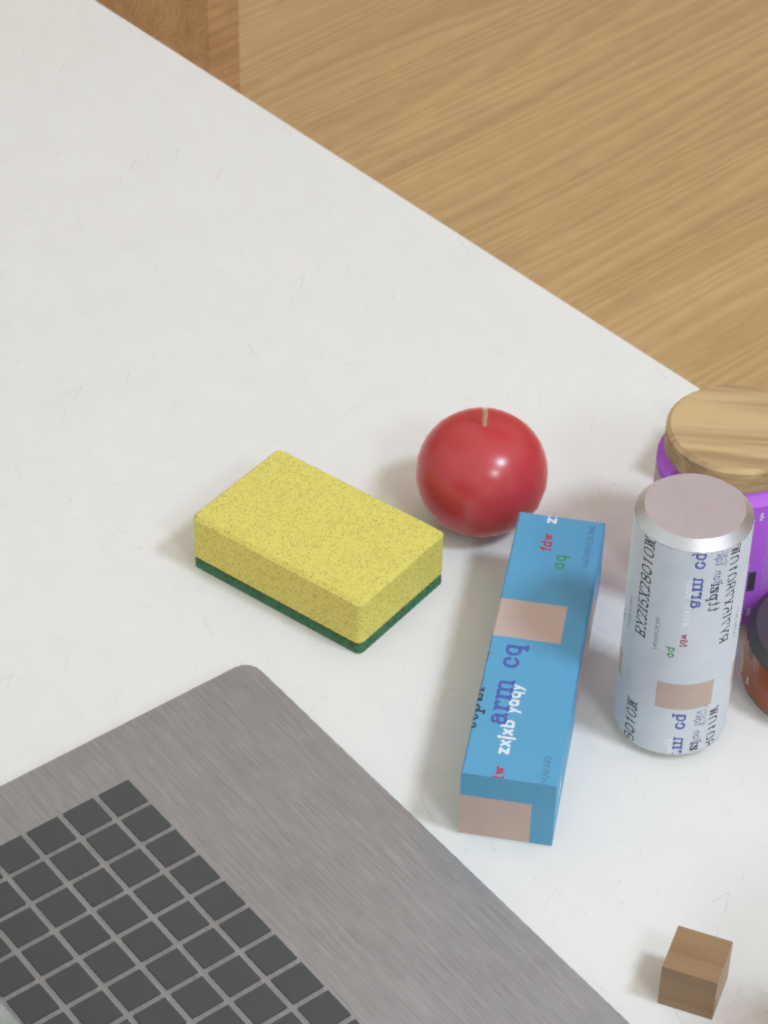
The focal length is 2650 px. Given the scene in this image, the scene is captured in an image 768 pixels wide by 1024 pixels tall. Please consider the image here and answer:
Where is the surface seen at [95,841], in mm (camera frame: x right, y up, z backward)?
(-128, -146, -1178)

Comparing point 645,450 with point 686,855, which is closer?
point 686,855

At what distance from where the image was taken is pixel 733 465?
1246 mm

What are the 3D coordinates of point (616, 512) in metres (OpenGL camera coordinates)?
(0.120, 0.000, -1.375)

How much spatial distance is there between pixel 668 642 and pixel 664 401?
11.08 inches

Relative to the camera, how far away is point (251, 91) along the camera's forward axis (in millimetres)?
3142

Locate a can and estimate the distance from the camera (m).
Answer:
(682, 612), 1.179 m

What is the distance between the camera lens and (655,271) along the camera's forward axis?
2877mm

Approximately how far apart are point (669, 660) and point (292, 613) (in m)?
0.205

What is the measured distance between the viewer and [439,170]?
3.020 meters

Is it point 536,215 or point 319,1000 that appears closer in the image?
point 319,1000

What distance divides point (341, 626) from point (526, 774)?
5.94 inches

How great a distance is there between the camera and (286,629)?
1.304m

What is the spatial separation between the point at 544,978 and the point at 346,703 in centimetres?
19.6

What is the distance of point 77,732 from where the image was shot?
1.248 metres

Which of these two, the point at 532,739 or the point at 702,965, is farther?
the point at 532,739

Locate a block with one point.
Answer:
(695,972)

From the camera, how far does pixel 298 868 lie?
117.0cm

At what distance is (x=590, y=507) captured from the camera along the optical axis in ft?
4.520
